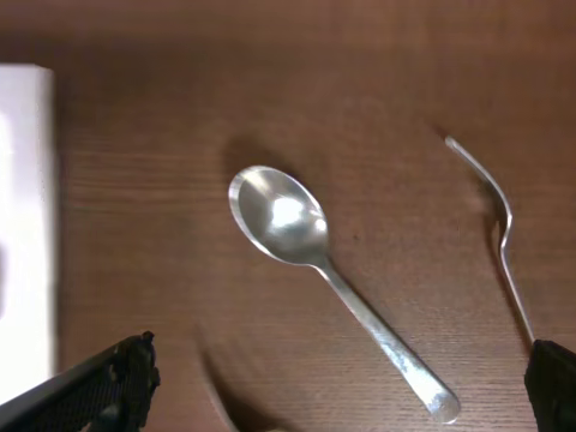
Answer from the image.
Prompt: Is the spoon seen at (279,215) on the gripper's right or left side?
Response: left

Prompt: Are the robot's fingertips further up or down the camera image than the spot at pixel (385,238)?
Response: down

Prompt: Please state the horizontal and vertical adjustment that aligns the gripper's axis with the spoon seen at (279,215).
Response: left: 3.5 centimetres, down: 2.4 centimetres

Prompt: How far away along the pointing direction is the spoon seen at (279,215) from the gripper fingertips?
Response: 13.4 centimetres

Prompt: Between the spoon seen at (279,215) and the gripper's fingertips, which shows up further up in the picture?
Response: the spoon seen at (279,215)

